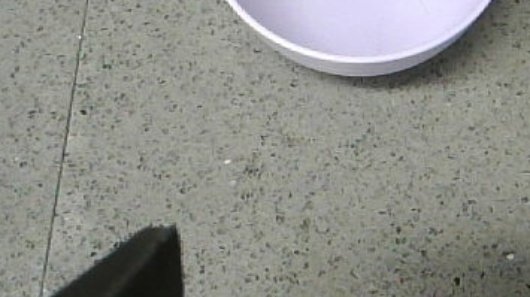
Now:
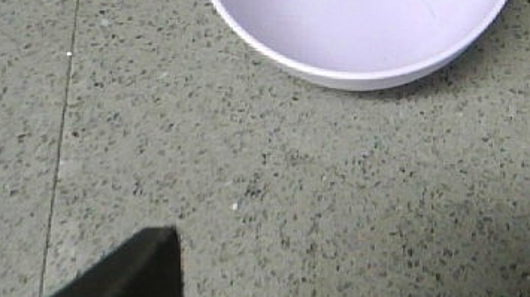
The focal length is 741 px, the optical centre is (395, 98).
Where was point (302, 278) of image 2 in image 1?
[295, 251]
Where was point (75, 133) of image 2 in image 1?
[83, 111]
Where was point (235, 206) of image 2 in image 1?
[233, 183]
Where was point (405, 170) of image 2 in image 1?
[395, 155]
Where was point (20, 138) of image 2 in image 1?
[30, 113]
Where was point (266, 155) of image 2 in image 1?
[264, 137]
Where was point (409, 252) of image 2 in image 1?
[397, 230]
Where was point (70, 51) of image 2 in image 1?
[81, 34]
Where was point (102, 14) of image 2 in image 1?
[111, 1]
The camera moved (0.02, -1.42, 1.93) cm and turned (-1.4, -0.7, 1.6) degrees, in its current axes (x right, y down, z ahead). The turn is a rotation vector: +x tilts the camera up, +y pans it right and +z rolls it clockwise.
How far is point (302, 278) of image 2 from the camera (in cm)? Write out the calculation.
Same point in image 1: (295, 251)
Lens distortion: small
With the camera's turn undone = (295, 251) rotated by (1.4, 0.7, -1.6) degrees = (309, 235)
Shift in y = 235 − 278 = -43 px
Pixels from centre = 235 − 98 = 137 px
Depth = (focal length × move down − pixels from centre × move ahead) / shift = (741 × (-1.42) − 137 × 1.93) / (-43) = (-1052.22 − 264.41) / (-43) = -1316.63 / (-43) = 30.6 cm
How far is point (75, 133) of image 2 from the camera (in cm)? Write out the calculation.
Same point in image 1: (83, 111)
Lens distortion: small
With the camera's turn undone = (83, 111) rotated by (1.4, 0.7, -1.6) degrees = (94, 101)
Shift in y = 101 − 133 = -32 px
Pixels from centre = 101 − 98 = 3 px
Depth = (focal length × move down − pixels from centre × move ahead) / shift = (741 × (-1.42) − 3 × 1.93) / (-32) = (-1052.22 − 5.79) / (-32) = -1058.01 / (-32) = 33.1 cm
